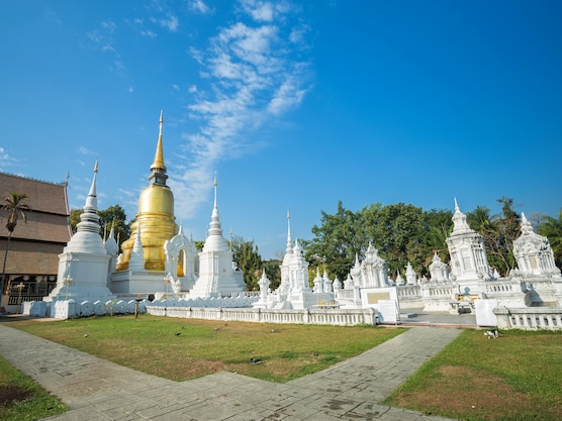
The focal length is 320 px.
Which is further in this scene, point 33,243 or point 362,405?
point 33,243

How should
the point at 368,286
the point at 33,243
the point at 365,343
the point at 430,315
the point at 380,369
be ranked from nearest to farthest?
the point at 380,369 → the point at 365,343 → the point at 430,315 → the point at 368,286 → the point at 33,243

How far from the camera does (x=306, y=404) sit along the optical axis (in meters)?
4.22

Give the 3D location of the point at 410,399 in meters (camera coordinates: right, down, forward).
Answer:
(1.71, 2.50, 4.29)

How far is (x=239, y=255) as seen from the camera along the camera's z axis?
4144 centimetres

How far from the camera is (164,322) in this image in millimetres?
16134

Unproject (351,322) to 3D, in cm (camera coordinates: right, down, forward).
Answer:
(262, 422, 1214)

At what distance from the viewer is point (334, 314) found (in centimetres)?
1256

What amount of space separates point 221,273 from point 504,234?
33393 mm

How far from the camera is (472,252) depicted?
2135 cm

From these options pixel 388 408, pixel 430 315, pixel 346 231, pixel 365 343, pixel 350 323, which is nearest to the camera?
pixel 388 408

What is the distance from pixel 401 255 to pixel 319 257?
37.5 feet

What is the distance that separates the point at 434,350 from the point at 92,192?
99.1ft

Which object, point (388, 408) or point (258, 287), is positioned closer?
point (388, 408)

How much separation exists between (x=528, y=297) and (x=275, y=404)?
57.1 feet

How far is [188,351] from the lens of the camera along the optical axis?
8.18 metres

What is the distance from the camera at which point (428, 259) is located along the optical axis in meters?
42.3

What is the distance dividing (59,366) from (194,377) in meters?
3.58

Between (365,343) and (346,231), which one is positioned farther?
(346,231)

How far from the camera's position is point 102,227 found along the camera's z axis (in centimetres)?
5069

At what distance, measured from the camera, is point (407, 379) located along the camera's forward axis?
5.20m

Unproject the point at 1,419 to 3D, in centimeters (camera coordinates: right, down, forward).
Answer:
(-357, 268, 406)

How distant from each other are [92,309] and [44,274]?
1132 cm
